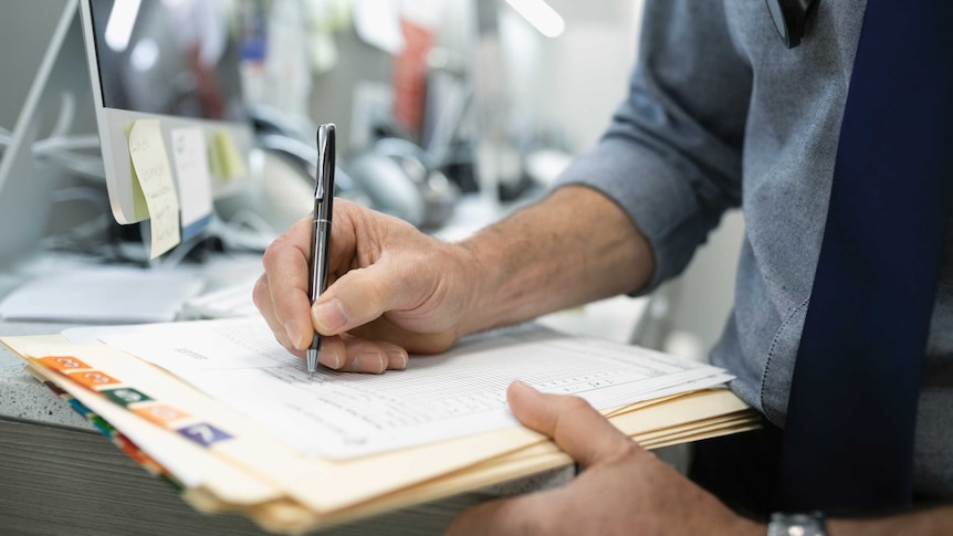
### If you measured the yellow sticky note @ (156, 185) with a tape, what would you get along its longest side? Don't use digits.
Seventy-seven millimetres.

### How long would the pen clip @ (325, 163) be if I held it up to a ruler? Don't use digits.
Thirty-nine millimetres.

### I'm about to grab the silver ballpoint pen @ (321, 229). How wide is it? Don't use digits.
Nine millimetres.

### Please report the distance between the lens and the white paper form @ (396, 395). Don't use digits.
Five hundred nine millimetres.

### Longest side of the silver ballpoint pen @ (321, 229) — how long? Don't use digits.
One hundred twenty-seven millimetres.

